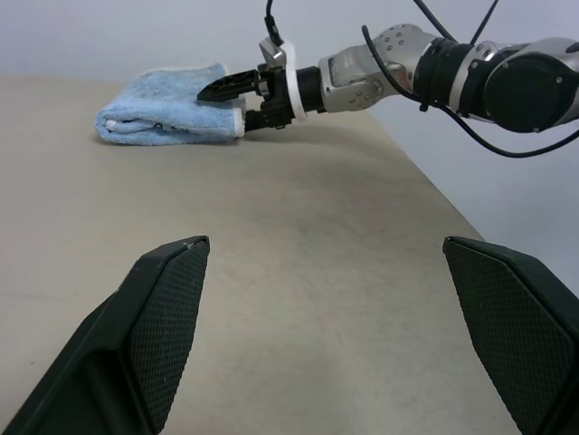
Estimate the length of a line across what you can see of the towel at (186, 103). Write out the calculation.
Physical size ~ 14.4 cm
Edge pixels: (102, 108), (244, 101)
Size in pixels = sqrt((244 - 102)**2 + (108 - 101)**2) = 142 px
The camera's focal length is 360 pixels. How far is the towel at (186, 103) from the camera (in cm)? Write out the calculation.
Distance = focal length * physical size / size in pixels = 360 * 14.4 / 142 = 36.5 cm
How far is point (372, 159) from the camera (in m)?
0.385
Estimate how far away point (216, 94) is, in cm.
37.6
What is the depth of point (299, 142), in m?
0.401
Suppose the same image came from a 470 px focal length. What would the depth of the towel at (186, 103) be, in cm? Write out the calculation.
Distance = focal length * physical size / size in pixels = 470 * 14.4 / 142 = 47.7 cm
